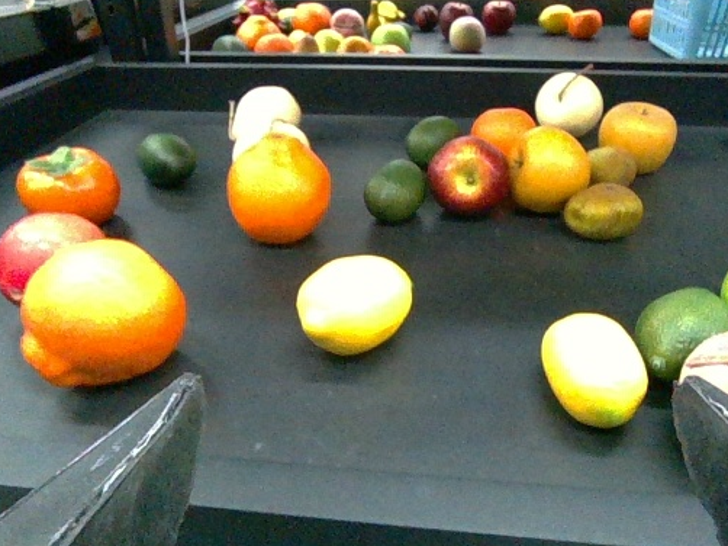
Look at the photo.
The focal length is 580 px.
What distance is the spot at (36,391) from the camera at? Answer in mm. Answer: Estimated at 398 mm.
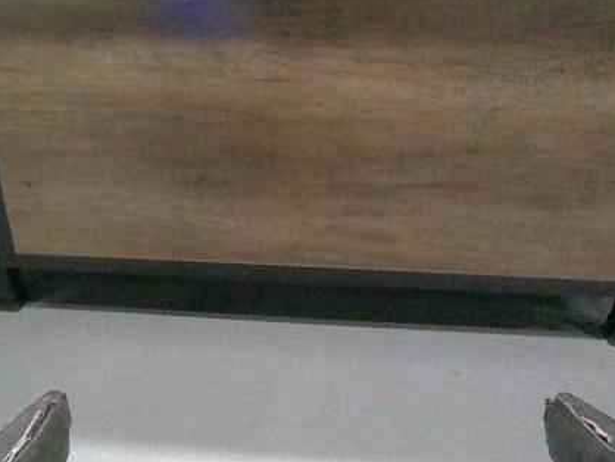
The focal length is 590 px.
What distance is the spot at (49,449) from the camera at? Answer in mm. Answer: Estimated at 85 mm.
